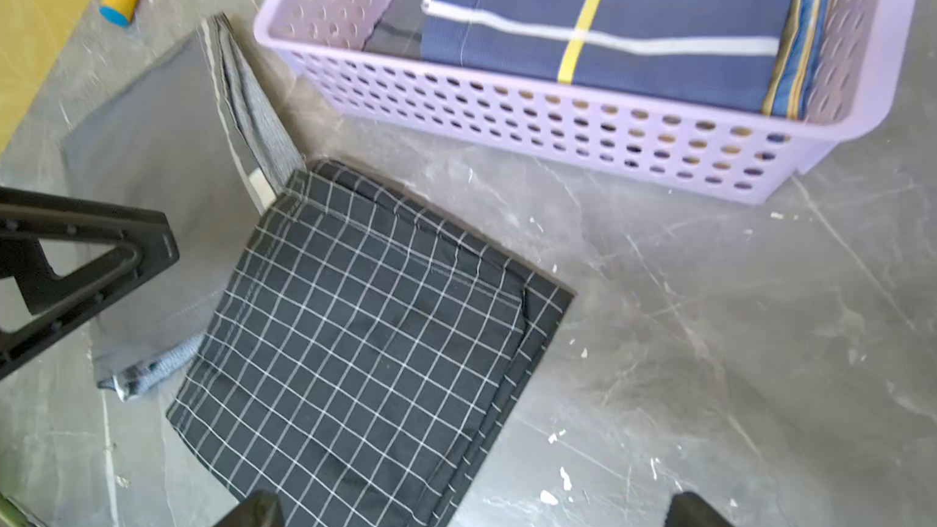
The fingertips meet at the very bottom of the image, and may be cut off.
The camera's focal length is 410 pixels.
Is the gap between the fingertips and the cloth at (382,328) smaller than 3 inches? No
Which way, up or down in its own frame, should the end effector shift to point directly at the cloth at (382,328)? Down
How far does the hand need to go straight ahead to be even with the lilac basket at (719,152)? 5.6 inches
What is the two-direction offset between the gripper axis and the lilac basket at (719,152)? 4.8 inches right, then 2.0 inches up
